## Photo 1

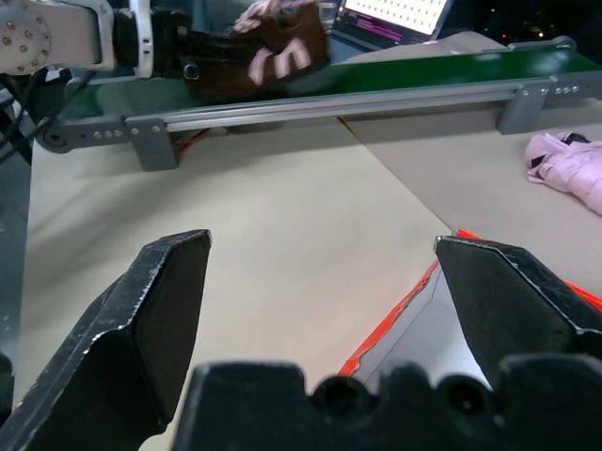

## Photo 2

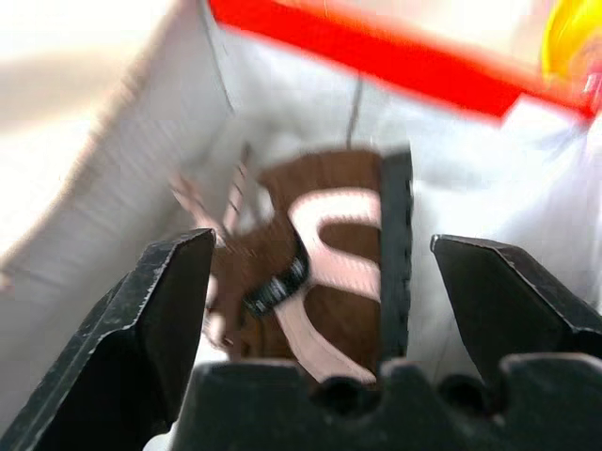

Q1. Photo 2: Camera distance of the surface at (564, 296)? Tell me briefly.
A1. 64 mm, roughly.

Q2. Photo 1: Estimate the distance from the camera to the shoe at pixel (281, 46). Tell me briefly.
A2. Approximately 378 mm.

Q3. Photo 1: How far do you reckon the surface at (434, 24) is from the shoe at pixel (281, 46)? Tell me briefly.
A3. Straight line: 537 mm.

